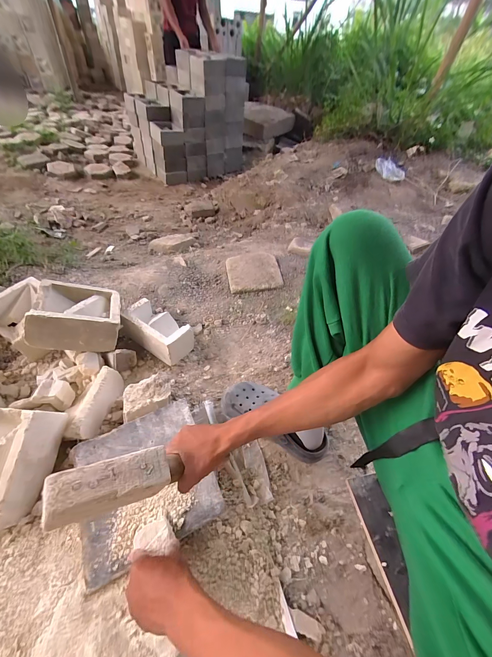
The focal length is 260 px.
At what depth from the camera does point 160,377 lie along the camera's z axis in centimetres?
63.3

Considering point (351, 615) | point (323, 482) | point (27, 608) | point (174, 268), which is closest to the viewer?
point (27, 608)

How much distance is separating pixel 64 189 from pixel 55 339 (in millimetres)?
1701

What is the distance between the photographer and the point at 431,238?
4.104 ft

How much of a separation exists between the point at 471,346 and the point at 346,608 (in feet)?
1.709

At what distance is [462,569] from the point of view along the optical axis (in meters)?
0.251

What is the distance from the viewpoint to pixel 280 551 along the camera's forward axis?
510mm

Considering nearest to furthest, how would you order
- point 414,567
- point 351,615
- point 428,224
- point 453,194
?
point 414,567 → point 351,615 → point 428,224 → point 453,194

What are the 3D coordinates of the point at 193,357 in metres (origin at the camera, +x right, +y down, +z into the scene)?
(-0.162, 0.088, 0.803)

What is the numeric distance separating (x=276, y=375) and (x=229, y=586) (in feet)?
1.466

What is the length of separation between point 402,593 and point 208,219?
1.887 metres

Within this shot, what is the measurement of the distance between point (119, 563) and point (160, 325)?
518mm

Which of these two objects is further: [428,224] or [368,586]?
[428,224]

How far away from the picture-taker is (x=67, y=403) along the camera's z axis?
0.644 meters

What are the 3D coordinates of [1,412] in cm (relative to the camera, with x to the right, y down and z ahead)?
(-50.2, 17.2, 53.9)

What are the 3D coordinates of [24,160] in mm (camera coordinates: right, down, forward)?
(-1514, -1146, 1793)

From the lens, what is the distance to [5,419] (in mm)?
547

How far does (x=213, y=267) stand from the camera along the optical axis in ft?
3.607

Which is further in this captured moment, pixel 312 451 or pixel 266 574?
pixel 312 451

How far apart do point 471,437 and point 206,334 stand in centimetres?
69.0

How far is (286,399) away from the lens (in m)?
0.397

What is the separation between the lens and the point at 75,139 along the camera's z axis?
2130 mm

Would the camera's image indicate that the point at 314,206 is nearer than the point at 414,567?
No
